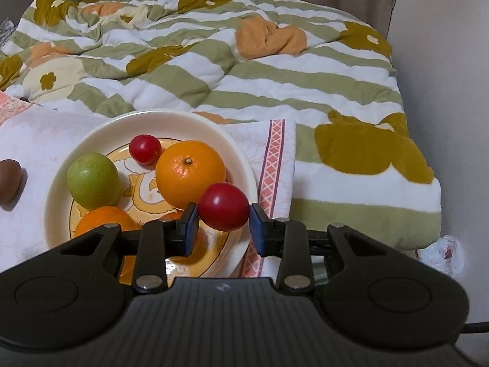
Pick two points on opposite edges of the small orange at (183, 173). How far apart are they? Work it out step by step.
True size ≈ 5.7 cm
Edges: (159, 192), (214, 150)
Apparent size = sqrt((214 - 159)^2 + (192 - 150)^2) = 69 px
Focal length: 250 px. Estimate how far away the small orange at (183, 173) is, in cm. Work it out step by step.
Depth = focal length * true size / apparent size = 250 * 5.7 / 69 = 20.7 cm
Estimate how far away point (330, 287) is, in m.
0.05
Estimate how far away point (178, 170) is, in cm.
19.2
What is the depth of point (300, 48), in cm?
67.4
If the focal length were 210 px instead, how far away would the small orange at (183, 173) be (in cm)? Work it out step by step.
Depth = focal length * true size / apparent size = 210 * 5.7 / 69 = 17.3 cm
